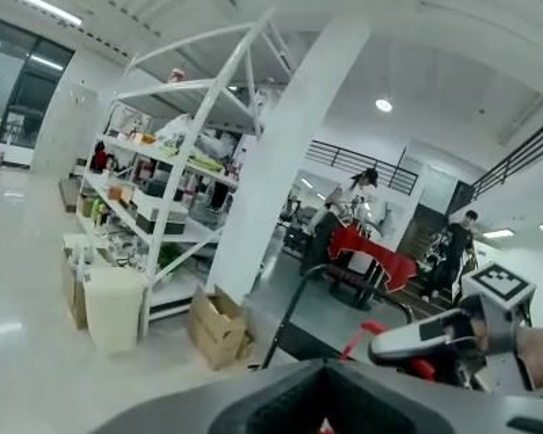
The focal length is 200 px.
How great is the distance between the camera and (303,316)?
4.797ft

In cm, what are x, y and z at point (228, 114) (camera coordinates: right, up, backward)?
(-31.1, 70.9, -144.7)

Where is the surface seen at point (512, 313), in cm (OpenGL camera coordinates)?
(19.8, -7.2, -8.3)

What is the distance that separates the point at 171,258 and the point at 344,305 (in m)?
1.686

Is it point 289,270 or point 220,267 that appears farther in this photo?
point 289,270

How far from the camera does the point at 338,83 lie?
140.9cm

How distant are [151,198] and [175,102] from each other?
819 mm

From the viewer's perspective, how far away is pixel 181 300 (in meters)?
1.392

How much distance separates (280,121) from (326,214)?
1.358m

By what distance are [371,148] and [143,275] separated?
307.17 inches

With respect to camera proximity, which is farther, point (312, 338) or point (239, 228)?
point (239, 228)

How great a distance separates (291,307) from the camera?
0.837 metres

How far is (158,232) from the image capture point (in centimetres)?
105.7

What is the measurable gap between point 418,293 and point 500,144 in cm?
568.6

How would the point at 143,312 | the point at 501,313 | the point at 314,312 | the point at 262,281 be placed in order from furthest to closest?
1. the point at 262,281
2. the point at 314,312
3. the point at 143,312
4. the point at 501,313

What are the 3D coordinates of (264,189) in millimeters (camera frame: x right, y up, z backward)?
(-48, 175, -1337)

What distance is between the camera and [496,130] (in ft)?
12.042

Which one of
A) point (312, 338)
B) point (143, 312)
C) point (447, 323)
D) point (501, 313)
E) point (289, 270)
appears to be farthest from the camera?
point (289, 270)

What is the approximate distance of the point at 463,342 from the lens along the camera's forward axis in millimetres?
106

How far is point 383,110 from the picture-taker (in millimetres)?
6027

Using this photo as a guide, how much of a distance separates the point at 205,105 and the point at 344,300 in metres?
2.150

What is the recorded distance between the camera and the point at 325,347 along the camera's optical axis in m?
0.720

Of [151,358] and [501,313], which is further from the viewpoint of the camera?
[151,358]
